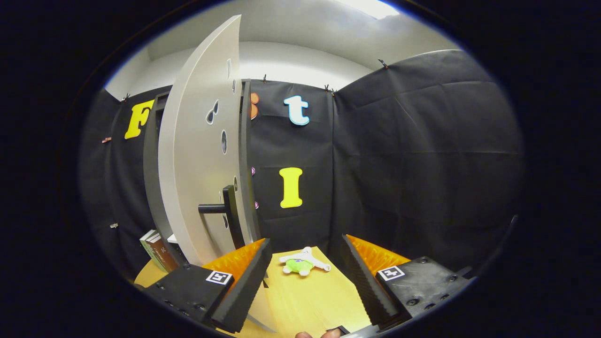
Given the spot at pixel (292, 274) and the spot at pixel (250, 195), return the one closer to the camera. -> the spot at pixel (250, 195)
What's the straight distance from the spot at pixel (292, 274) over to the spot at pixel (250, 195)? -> 547 millimetres
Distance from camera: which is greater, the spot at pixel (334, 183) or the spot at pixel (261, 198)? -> the spot at pixel (334, 183)
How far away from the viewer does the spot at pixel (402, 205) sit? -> 670 millimetres
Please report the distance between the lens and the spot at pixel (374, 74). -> 699 millimetres
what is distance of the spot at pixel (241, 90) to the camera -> 407 millimetres
